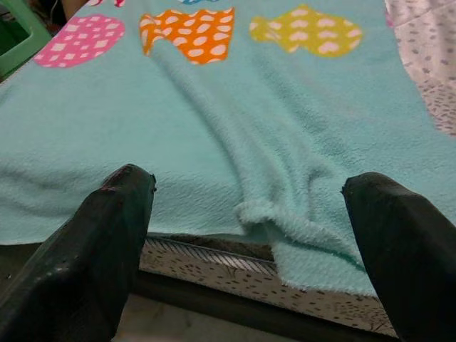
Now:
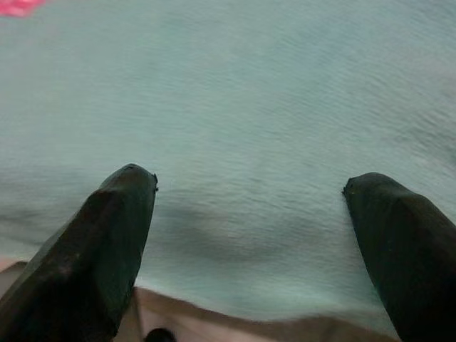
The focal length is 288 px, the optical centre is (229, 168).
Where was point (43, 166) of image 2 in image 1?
[46, 155]
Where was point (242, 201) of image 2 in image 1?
hidden
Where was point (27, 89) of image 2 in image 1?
[44, 113]
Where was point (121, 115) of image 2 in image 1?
[97, 132]
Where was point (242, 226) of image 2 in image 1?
hidden
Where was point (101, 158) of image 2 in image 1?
[81, 152]
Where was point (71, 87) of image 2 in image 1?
[72, 115]
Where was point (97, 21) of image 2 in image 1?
[95, 80]
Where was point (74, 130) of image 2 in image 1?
[69, 138]
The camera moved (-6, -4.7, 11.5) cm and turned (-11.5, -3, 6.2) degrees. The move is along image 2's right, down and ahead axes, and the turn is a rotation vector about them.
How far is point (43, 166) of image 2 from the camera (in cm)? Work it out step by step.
In image 1: (46, 155)
Lens distortion: small
Without the rotation = (46, 155) rotated by (11.5, 3, -6.2) degrees = (59, 116)
Shift in y = 116 − 166 = -50 px
Pixels from centre = 116 − 168 = -52 px
Depth = (focal length × move down − pixels from centre × move ahead) ÷ shift = (288 × (-4.7) − (-52) × 11.5) ÷ (-50) = (-1353.6 − (-598)) ÷ (-50) = -755.6 ÷ (-50) = 15.1 cm
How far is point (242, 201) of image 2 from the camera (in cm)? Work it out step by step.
In image 1: hidden, so can't triangulate
Estimated depth ≈ 11.3 cm
